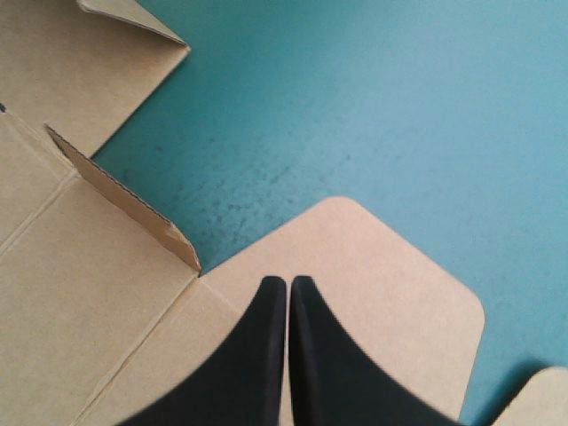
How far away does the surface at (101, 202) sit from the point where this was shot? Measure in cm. About 26.9 centimetres.
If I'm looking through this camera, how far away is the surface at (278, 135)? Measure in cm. About 28.3 centimetres.
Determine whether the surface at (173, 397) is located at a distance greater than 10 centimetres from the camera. No.
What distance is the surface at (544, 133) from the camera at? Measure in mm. About 294 millimetres.
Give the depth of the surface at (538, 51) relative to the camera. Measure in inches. About 12.0 inches.
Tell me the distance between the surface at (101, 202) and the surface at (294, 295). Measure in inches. About 7.9 inches.
